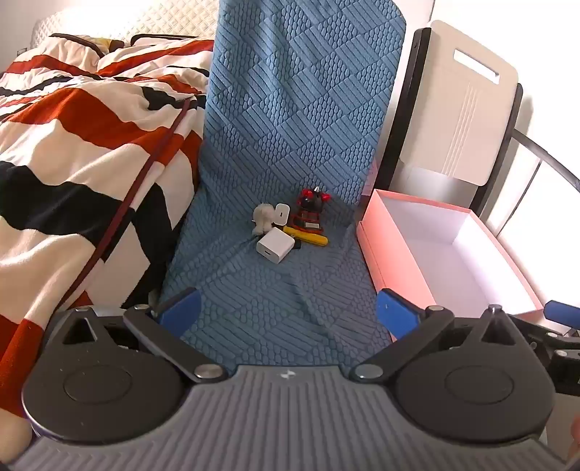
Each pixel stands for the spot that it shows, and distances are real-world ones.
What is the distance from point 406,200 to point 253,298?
38.4 cm

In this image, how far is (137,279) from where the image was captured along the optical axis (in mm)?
338

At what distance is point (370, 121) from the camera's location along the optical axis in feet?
1.597

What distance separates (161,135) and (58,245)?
0.926 ft

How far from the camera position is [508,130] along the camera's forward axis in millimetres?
485

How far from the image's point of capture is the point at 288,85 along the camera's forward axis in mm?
464

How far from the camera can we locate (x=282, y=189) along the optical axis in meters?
0.565

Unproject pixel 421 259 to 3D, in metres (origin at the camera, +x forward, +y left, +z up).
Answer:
(0.567, -0.298, -0.069)

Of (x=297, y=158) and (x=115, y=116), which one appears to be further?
(x=297, y=158)

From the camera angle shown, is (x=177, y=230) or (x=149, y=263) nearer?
(x=149, y=263)

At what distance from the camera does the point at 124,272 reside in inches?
12.02

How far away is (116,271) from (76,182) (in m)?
0.124

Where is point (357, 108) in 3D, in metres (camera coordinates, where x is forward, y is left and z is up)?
(0.478, -0.130, 0.233)

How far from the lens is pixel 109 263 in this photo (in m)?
0.266

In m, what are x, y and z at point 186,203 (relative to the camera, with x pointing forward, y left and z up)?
(0.486, 0.197, 0.049)

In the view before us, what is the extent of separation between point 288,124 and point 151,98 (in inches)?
11.80

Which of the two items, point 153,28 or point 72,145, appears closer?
point 72,145

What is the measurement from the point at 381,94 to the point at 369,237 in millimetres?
288

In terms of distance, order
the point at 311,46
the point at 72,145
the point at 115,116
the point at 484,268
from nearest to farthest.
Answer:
the point at 72,145, the point at 115,116, the point at 311,46, the point at 484,268

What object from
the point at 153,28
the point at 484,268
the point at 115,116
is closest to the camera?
the point at 115,116

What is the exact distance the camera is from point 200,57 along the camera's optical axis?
78.1 cm

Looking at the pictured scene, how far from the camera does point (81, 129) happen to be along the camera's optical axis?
1.030 feet

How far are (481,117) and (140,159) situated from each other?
701mm
